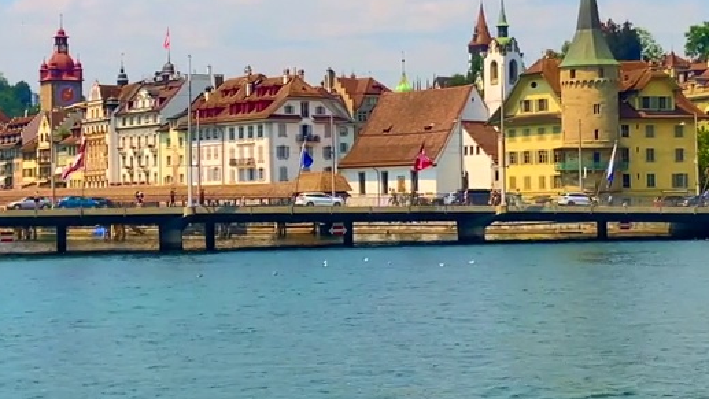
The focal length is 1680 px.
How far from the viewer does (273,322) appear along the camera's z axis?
5158 cm

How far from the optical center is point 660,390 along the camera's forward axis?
108 feet

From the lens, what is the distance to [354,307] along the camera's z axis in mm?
57207

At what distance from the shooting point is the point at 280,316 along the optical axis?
5436 centimetres

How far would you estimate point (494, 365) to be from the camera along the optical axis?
37766mm

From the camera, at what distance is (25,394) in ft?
114
